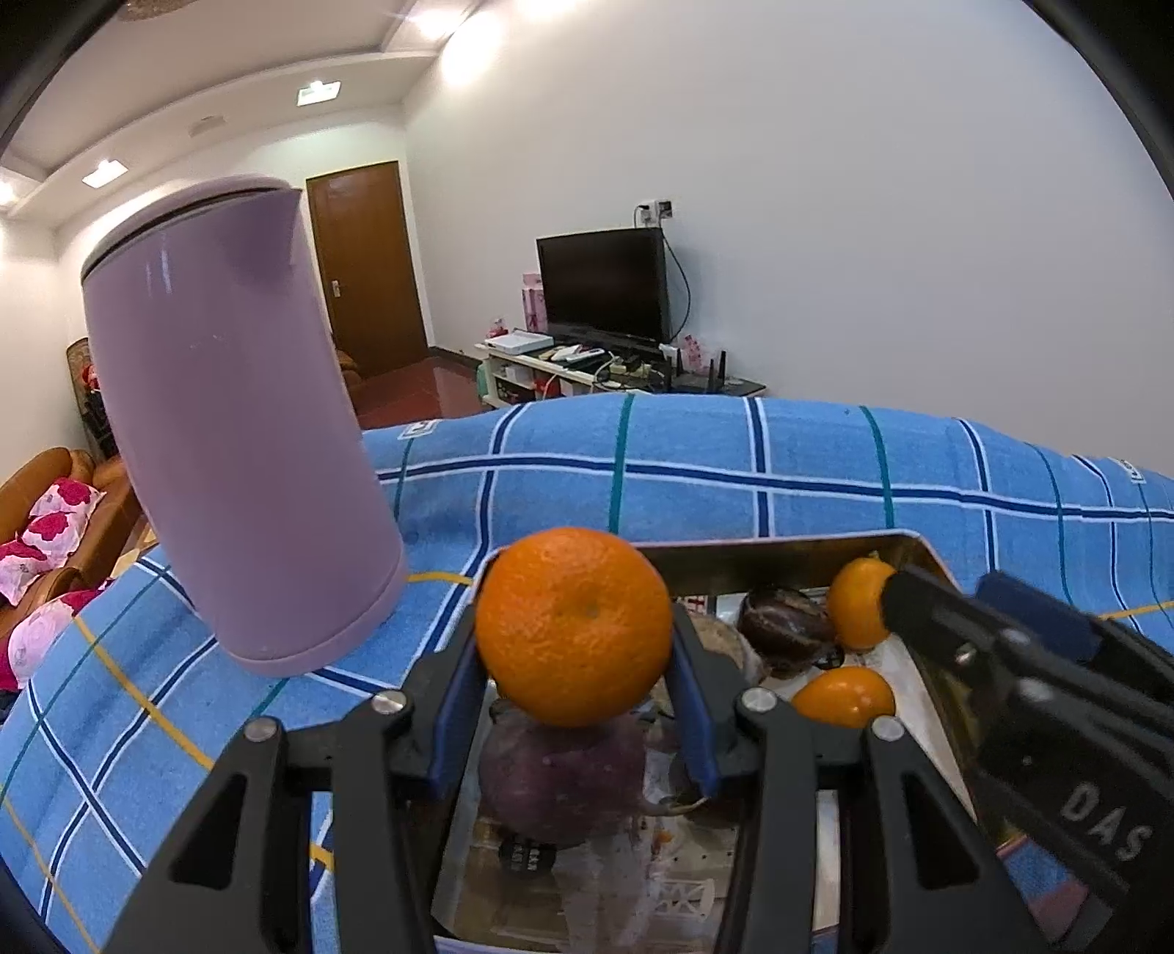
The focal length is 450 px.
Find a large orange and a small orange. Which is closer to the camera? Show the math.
Large orange: at (572, 607), depth ≈ 9.1 cm
Small orange: at (853, 594), depth ≈ 16.2 cm
Compare the depths: 9.1 < 16.2
Answer: large orange
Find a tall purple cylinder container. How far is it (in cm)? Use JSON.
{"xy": [234, 425], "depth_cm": 13.9}
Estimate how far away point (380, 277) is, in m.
3.514
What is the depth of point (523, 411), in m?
0.293
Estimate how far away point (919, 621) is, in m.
0.090
